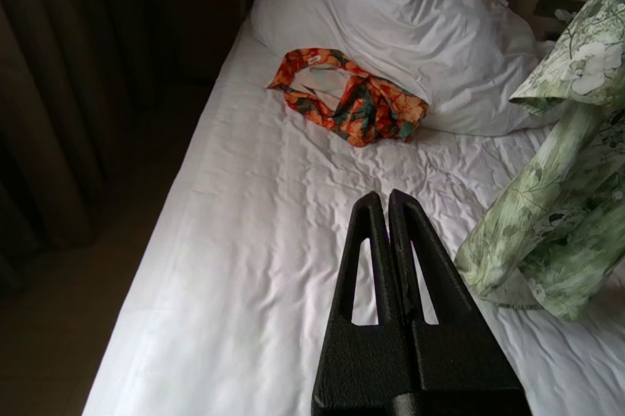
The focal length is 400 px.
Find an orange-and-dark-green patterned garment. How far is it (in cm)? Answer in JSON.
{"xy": [351, 101], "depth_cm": 104.7}
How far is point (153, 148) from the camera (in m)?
1.77
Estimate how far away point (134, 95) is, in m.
1.76
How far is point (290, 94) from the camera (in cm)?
112.1
